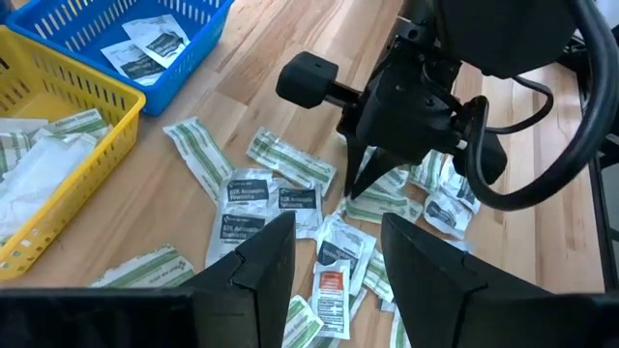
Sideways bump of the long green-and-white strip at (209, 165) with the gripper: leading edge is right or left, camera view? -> left
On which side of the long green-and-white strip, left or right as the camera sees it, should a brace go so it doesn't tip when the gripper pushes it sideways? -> left
